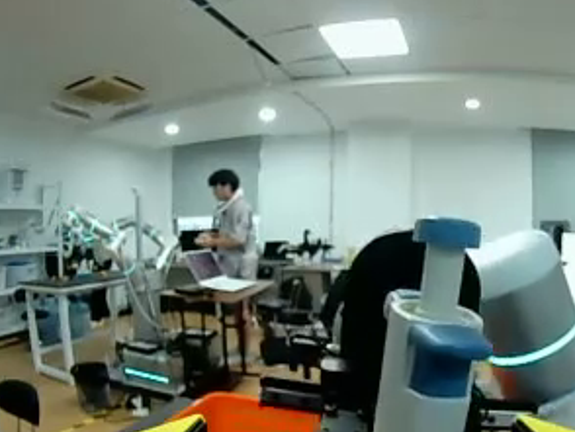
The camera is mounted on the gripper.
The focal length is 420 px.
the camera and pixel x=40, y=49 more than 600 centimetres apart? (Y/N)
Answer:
N
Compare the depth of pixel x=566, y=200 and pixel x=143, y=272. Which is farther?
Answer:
pixel x=566, y=200
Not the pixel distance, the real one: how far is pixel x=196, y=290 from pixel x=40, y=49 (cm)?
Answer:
242 centimetres
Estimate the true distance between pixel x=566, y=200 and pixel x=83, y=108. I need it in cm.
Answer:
602 centimetres
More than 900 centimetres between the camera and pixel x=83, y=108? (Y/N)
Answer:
N
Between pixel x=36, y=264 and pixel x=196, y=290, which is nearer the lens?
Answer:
pixel x=196, y=290
